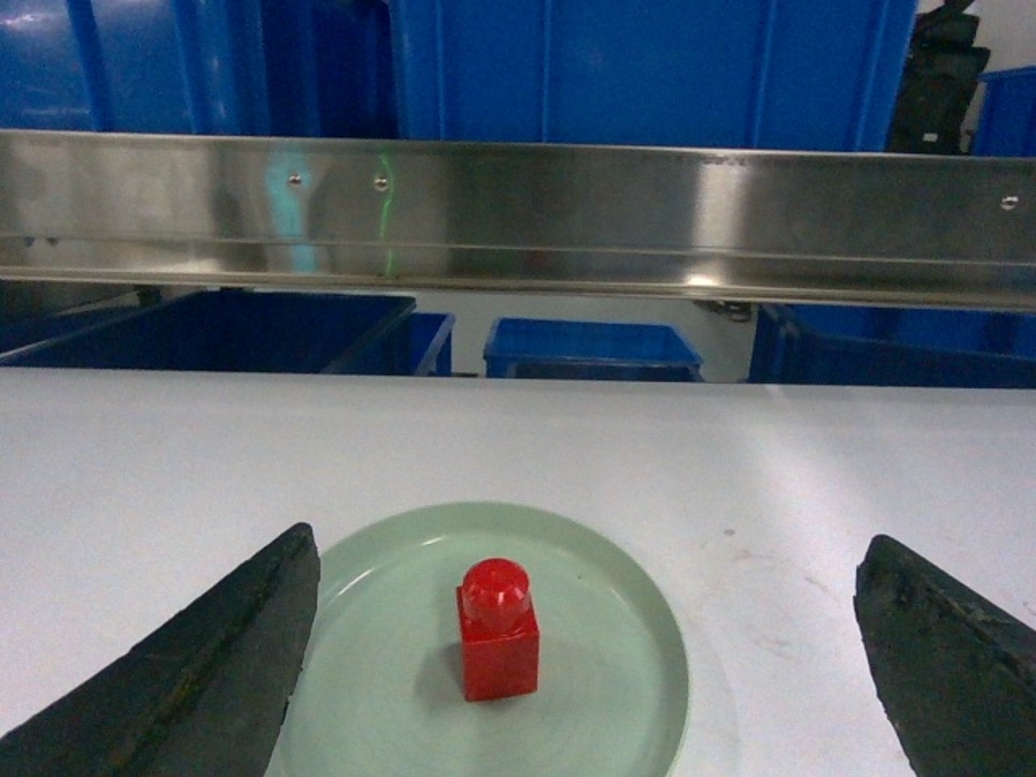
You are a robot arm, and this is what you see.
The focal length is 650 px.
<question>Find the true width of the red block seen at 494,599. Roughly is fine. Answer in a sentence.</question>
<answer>The width of the red block seen at 494,599 is 29 millimeters.</answer>
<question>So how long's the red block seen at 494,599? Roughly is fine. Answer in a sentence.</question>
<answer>At its longest, the red block seen at 494,599 measures roughly 58 millimeters.</answer>
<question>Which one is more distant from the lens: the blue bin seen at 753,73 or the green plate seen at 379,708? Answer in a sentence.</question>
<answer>Of the pair the blue bin seen at 753,73 and the green plate seen at 379,708, the one farther out is the blue bin.</answer>
